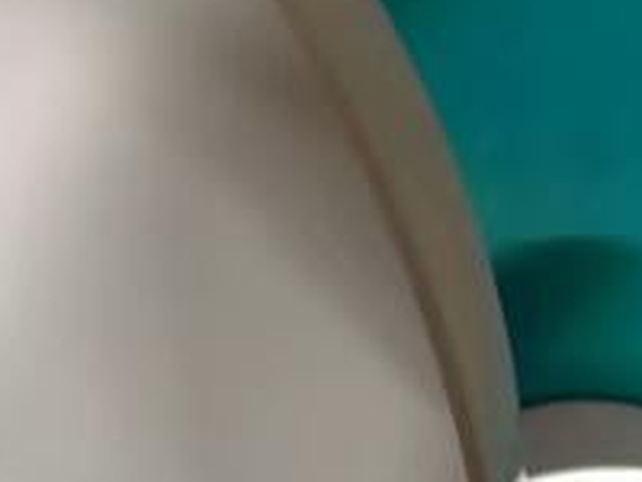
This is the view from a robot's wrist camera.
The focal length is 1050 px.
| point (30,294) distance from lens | 5.9 inches |
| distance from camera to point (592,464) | 8.8 inches |
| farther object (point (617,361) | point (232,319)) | Point (617,361) |
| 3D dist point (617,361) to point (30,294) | 6.2 inches |
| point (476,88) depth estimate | 9.3 inches |
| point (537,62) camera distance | 9.1 inches |
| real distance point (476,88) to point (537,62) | 0.6 inches |
